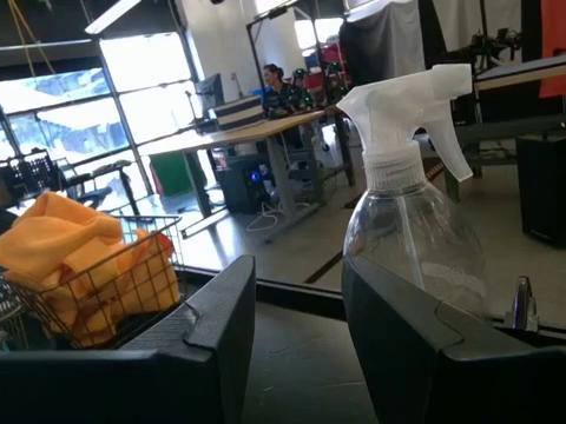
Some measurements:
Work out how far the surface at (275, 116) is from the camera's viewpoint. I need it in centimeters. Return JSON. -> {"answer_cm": 336}
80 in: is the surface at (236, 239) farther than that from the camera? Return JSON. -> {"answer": true}
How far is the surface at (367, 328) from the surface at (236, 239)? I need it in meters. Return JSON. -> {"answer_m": 3.21}
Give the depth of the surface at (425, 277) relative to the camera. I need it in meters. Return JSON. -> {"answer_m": 0.21}
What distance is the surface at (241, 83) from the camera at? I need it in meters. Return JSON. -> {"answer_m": 4.97}
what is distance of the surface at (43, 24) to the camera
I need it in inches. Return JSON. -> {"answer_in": 170}
